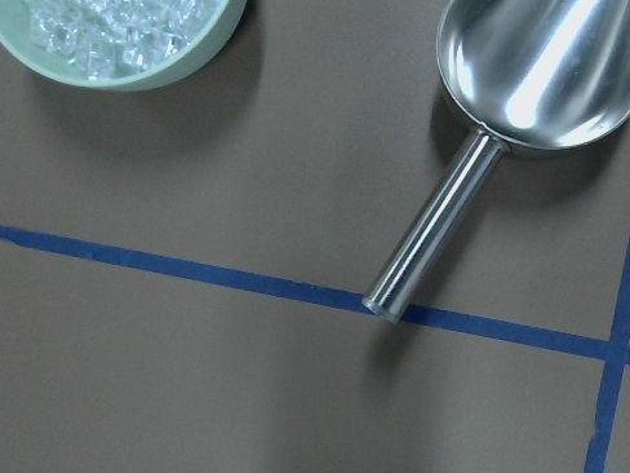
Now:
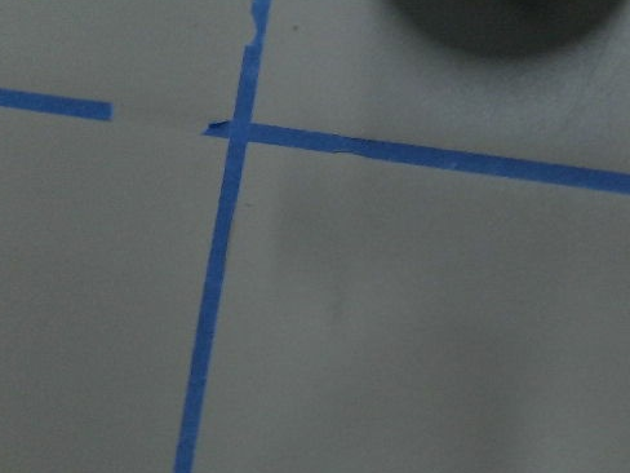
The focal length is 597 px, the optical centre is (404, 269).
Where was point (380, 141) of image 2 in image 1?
[29, 231]
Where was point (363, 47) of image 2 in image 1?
[17, 145]
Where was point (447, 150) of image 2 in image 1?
[85, 242]
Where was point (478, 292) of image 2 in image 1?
[107, 370]
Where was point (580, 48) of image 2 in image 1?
[199, 155]
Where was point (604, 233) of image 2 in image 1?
[214, 322]
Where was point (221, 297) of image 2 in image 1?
out of view
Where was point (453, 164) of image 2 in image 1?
[90, 255]
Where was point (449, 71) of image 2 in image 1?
[89, 171]
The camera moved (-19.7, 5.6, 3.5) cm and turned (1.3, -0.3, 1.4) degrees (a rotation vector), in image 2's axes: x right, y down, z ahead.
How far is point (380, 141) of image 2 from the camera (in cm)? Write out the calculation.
In image 1: (29, 231)
Lens distortion: small
With the camera's turn undone = (29, 231) rotated by (-1.3, 0.3, -1.4) degrees = (33, 254)
Disparity in x = 33 - 380 = -347 px
Pixels from centre = 33 - 404 = -371 px
Depth = (focal length * move right - pixels from centre * move ahead) / disparity = (597 * (-19.7) - (-371) * 3.5) / (-347) = (-11760.9 - (-1298.5)) / (-347) = -10462.4 / (-347) = 30.2 cm
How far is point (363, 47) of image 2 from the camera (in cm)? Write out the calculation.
In image 1: (17, 145)
Lens distortion: small
With the camera's turn undone = (17, 145) rotated by (-1.3, 0.3, -1.4) degrees = (20, 169)
Disparity in x = 20 - 363 = -343 px
Pixels from centre = 20 - 404 = -384 px
Depth = (focal length * move right - pixels from centre * move ahead) / disparity = (597 * (-19.7) - (-384) * 3.5) / (-343) = (-11760.9 - (-1344)) / (-343) = -10416.9 / (-343) = 30.4 cm
